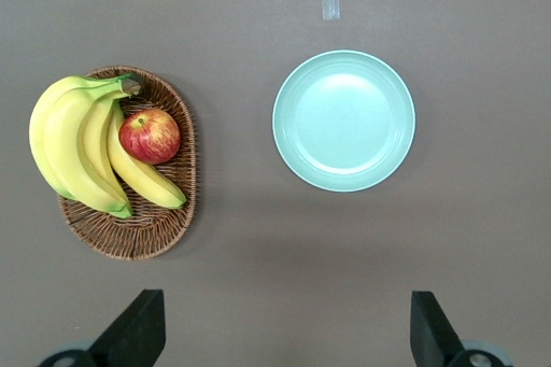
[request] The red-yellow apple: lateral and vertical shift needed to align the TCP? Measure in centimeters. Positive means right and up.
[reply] -21.2, 3.8
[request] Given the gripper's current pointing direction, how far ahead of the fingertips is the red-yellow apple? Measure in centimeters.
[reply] 39.0
